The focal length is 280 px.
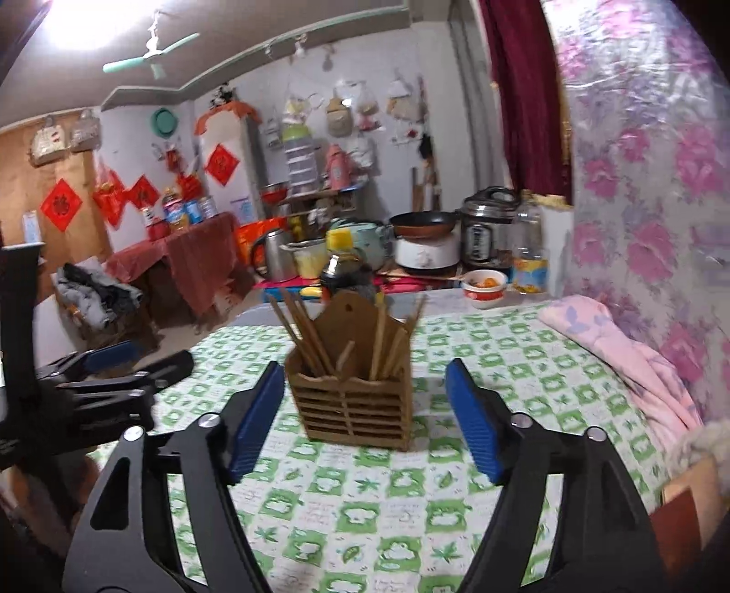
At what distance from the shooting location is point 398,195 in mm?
2408

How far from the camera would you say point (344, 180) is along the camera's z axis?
2088 millimetres

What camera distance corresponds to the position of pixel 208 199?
6.232 ft

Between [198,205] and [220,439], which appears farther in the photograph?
[198,205]

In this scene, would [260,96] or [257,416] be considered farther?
[260,96]

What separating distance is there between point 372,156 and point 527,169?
1707mm

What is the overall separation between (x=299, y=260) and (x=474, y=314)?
2.410 ft

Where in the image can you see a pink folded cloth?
(630, 356)

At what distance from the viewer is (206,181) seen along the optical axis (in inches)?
91.21

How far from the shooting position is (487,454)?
75 mm

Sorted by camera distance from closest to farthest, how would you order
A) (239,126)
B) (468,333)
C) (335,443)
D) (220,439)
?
1. (220,439)
2. (335,443)
3. (468,333)
4. (239,126)

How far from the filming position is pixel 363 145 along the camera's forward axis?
2170 mm

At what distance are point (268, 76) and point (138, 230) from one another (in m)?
1.959

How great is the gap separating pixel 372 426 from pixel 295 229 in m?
2.173

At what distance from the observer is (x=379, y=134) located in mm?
2175

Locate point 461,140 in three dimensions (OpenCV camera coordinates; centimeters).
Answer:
(76.0, -120.4, 190.1)

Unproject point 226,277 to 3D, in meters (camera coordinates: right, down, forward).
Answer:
(-1.115, -0.122, 2.053)

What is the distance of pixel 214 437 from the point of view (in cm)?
7.2
